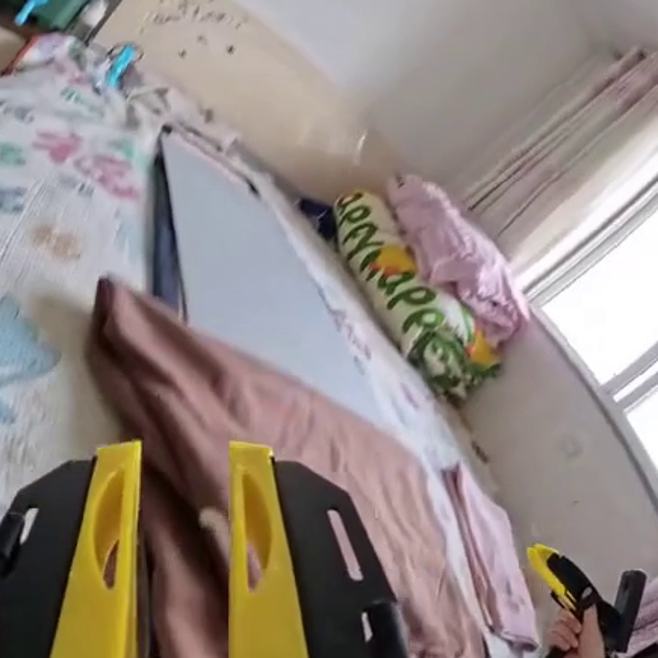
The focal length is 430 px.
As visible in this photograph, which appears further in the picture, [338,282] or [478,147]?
[478,147]

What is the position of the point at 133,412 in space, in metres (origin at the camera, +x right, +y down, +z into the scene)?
(-0.184, 0.076, 0.369)

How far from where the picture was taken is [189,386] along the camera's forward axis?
1.520 ft

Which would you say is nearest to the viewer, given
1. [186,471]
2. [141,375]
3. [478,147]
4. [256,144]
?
[186,471]

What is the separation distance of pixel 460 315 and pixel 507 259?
31.32 inches

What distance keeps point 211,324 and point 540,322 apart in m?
2.191

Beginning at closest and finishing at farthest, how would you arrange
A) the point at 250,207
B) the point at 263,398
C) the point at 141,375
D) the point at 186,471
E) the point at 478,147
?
the point at 186,471 → the point at 141,375 → the point at 263,398 → the point at 250,207 → the point at 478,147

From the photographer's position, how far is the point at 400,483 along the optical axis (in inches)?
31.34

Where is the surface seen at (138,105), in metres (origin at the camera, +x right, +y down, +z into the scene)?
(-0.784, -1.097, 1.761)

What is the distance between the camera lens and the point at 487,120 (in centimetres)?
308.9

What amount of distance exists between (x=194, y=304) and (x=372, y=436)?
0.428 meters

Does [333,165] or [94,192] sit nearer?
[94,192]

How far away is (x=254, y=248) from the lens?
112.0cm

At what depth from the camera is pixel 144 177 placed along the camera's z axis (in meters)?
0.989

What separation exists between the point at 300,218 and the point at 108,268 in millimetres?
1986

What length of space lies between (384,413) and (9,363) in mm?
913

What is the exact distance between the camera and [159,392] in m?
0.387

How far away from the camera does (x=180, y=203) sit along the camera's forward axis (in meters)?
0.957

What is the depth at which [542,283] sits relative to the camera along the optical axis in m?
2.721

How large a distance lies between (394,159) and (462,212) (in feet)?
2.200

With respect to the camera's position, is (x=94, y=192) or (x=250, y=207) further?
(x=250, y=207)

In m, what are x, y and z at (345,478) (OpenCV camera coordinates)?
(0.032, 0.217, 0.615)

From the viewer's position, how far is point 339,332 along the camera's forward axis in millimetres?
1174
